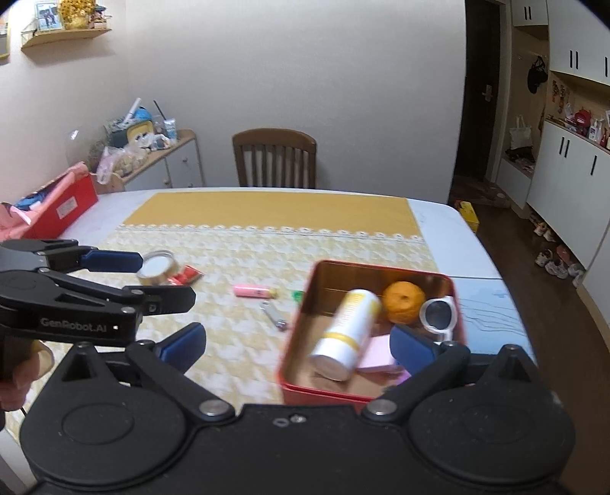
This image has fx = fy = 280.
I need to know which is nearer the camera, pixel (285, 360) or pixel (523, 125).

Pixel (285, 360) is nearer the lens.

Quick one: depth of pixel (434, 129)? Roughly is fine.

Somewhere near 111 centimetres.

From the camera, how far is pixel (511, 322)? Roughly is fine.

I'd say 33 centimetres.

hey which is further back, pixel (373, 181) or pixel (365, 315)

Pixel (373, 181) is more distant.

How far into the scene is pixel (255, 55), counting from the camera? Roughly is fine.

Estimated at 101 centimetres.

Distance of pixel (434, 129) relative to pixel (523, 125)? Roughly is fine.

About 200 centimetres.

